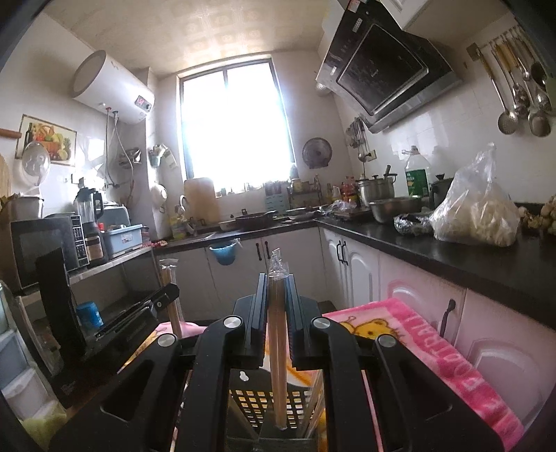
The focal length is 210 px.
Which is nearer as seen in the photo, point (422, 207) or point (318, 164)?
point (422, 207)

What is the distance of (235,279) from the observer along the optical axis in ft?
4.91

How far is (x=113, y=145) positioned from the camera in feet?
4.29

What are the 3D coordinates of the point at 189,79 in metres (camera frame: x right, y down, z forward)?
(-1.056, -1.821, 1.980)

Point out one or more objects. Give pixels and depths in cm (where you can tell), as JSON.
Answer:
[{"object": "black holder", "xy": [267, 403], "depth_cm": 20.4}, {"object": "glossy black countertop", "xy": [434, 250], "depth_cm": 38.9}, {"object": "crinkled clear bag", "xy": [476, 208]}]

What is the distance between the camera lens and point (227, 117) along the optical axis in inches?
79.67

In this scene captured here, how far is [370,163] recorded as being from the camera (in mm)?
1579

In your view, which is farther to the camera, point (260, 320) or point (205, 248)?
point (205, 248)

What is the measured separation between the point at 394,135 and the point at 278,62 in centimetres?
169.0

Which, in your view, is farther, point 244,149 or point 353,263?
point 244,149

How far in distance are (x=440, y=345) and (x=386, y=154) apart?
135.9 centimetres

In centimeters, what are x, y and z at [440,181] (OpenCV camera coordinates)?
(71.9, -20.9, 71.6)

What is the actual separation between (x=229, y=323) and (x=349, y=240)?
3.105ft

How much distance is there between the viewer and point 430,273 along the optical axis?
38.7cm

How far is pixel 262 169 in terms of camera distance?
2052 mm

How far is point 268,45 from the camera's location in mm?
1743

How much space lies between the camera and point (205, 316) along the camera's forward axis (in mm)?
1530

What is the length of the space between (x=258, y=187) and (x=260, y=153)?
36.1 centimetres
